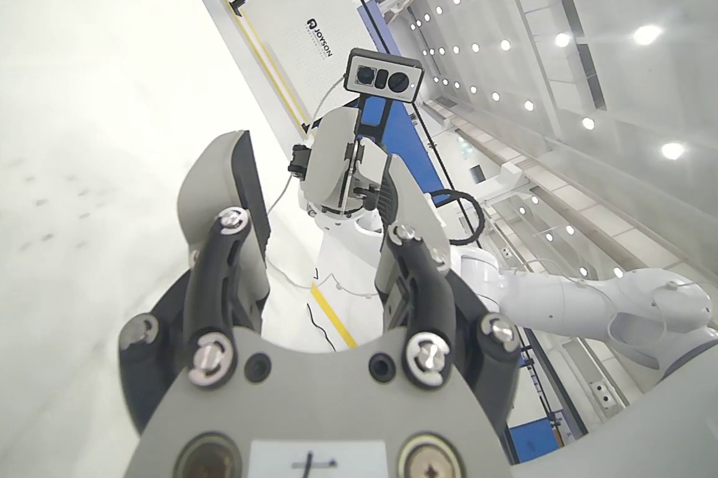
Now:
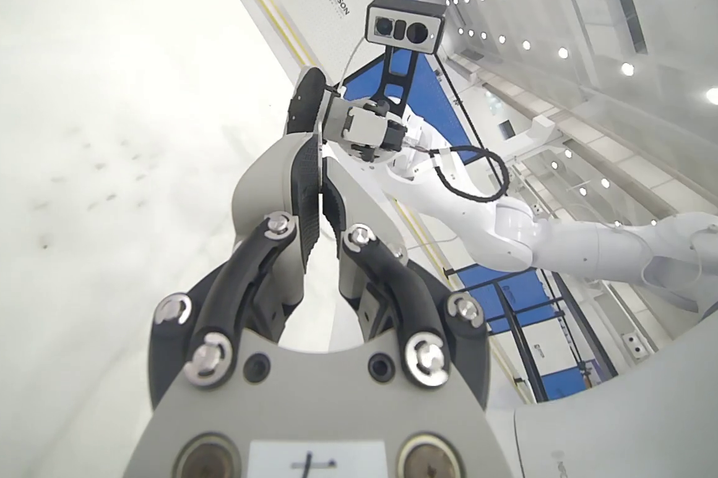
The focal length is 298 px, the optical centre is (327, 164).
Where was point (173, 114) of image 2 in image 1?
[132, 149]
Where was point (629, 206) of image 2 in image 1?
[594, 253]
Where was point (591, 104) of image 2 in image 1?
[555, 154]
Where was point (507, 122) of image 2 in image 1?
[478, 167]
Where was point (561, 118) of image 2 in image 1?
[527, 166]
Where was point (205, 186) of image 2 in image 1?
[157, 226]
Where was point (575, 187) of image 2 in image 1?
[542, 232]
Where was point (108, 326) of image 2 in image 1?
[26, 380]
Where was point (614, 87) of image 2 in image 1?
[577, 139]
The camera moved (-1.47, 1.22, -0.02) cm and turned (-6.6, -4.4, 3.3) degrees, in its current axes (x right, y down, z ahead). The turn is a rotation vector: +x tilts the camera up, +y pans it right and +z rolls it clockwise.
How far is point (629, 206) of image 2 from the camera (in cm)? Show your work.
In image 1: (594, 253)
Lens distortion: too large to triangulate
Depth by eye ≈ 420.6 cm
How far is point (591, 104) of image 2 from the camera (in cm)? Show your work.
In image 1: (555, 154)
Lens distortion: too large to triangulate
Depth by eye ≈ 466.6 cm
